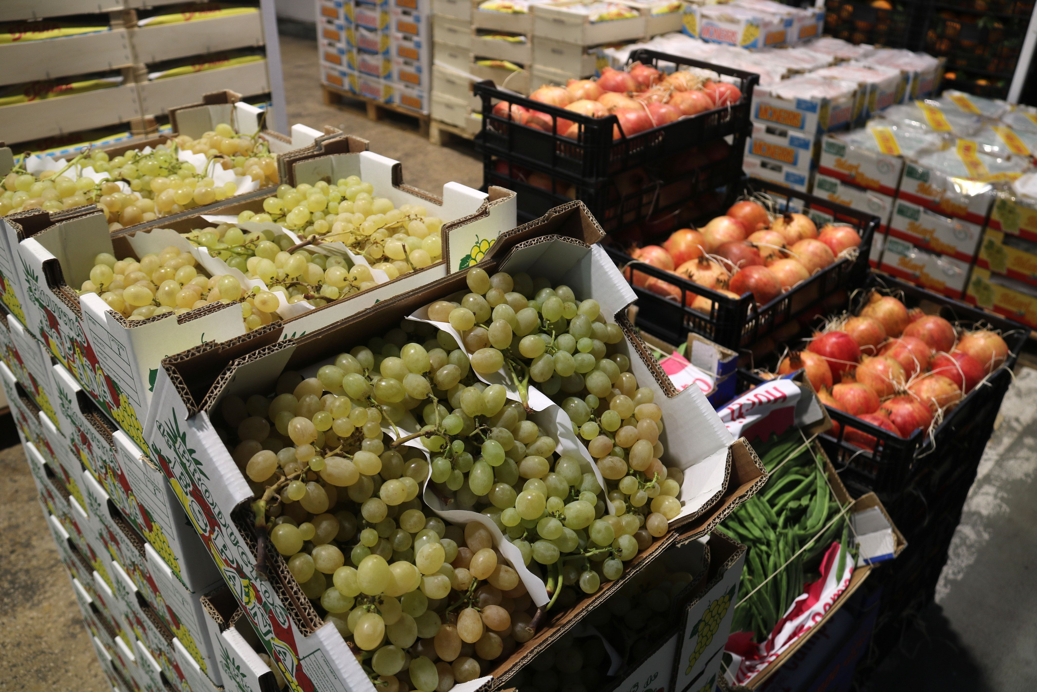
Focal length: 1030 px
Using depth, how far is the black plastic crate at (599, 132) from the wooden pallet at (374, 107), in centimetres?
276.7
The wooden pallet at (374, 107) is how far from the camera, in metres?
4.475
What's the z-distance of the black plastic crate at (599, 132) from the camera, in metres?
1.898
